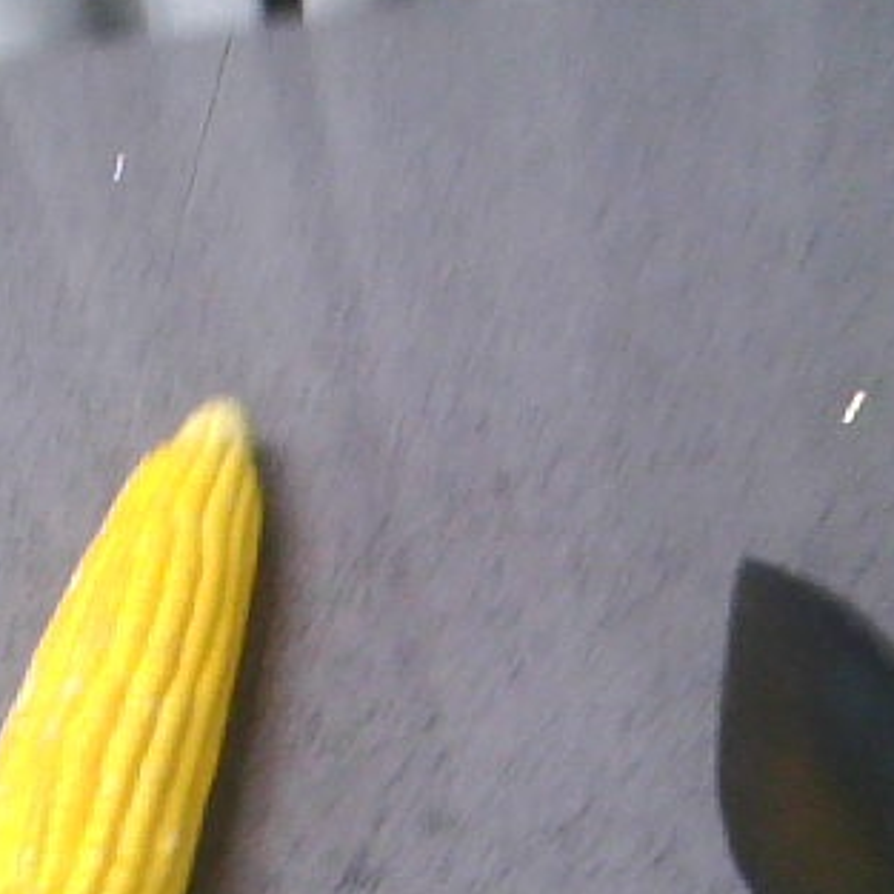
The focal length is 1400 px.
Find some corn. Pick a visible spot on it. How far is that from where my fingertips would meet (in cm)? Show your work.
Where the fingertips would meet: at (292, 727), depth ≈ 11.7 cm
Corn: at (84, 818), depth ≈ 30.3 cm
Ahead = object depth - fingertip depth = 30.3 - 11.7 = 18.6 cm
Right of the fingertips ≈ -4.0 cm
Down from the fingertips ≈ 7.0 cm
Total distance = √(ahead² + right² + down²) = √(18.6² + (-4.0)² + 7.0²) = 20.3 cm
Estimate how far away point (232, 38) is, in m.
0.714
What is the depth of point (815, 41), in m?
0.600
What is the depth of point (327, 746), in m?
0.361
